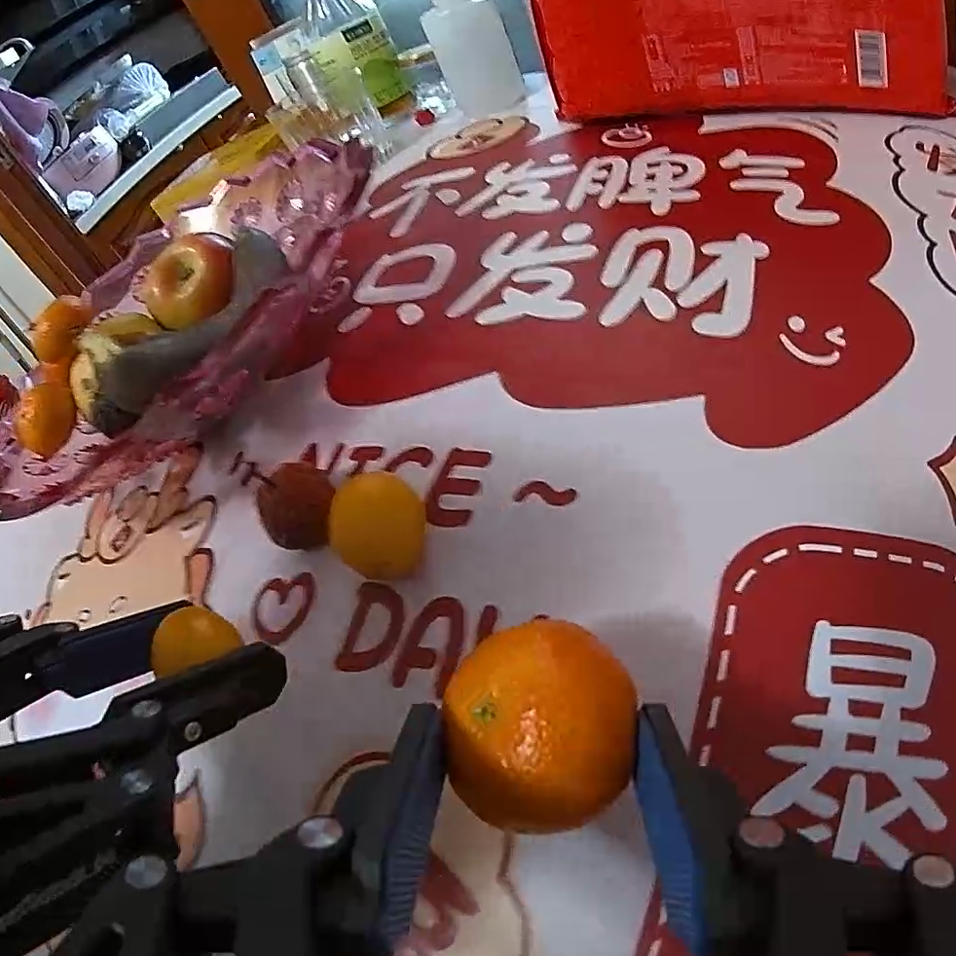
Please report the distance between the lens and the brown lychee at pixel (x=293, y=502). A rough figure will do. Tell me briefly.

Approximately 20 cm.

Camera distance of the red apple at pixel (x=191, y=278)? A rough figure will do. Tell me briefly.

27 cm from the camera.

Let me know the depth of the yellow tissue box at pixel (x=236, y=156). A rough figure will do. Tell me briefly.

Roughly 42 cm.

